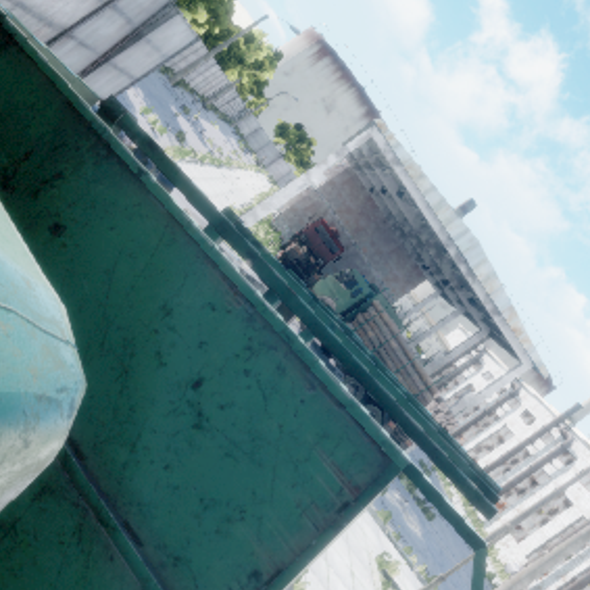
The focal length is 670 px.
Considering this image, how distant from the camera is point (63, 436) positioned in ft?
3.83

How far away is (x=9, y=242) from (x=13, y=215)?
0.93 metres

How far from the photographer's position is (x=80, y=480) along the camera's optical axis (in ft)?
6.03

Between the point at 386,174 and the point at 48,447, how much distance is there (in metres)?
36.2

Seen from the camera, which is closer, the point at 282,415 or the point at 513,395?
the point at 282,415

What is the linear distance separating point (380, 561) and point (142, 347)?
15995 mm

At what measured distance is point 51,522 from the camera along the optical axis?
1.86 meters

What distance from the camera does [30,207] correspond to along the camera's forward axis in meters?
2.16

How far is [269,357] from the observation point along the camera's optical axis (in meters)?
1.80

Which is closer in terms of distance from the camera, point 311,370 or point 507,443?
point 311,370

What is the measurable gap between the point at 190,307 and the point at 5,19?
51.2 inches

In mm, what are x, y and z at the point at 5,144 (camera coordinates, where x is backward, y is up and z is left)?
(-2256, 497, 931)

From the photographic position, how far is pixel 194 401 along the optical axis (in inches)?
72.1

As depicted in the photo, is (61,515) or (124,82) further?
(124,82)

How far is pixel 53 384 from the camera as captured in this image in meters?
1.14

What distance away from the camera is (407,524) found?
24.3m

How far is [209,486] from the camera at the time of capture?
69.3 inches

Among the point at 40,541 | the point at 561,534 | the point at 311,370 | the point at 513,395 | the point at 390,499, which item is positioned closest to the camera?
the point at 311,370

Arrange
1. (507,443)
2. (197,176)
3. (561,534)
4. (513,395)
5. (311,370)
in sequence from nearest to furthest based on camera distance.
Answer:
(311,370) < (197,176) < (561,534) < (507,443) < (513,395)

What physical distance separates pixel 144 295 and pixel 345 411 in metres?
0.68

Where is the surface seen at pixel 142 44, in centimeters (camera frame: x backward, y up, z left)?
(-1497, 561, 333)

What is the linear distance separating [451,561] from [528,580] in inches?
311

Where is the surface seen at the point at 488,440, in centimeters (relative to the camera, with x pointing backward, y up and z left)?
(-6591, -1442, -1956)
